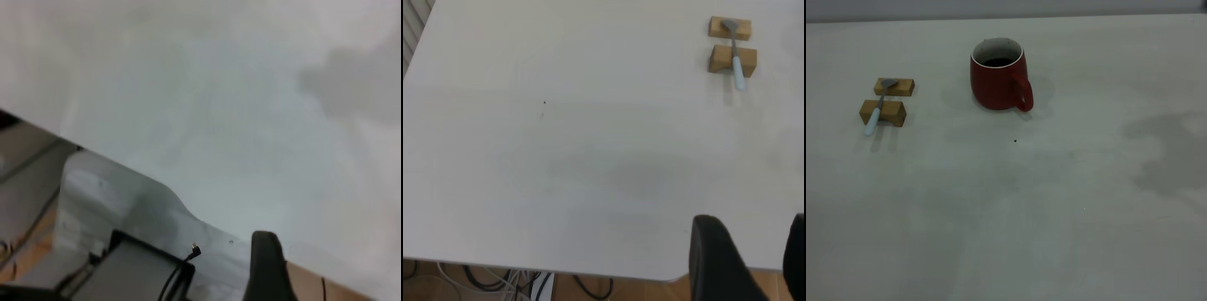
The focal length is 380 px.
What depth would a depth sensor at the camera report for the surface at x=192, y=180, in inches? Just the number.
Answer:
17.0
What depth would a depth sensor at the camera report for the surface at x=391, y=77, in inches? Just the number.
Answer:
13.0
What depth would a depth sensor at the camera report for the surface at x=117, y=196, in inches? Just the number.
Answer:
29.5
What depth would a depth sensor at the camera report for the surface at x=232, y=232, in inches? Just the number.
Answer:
17.2
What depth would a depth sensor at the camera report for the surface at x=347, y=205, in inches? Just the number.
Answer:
15.1
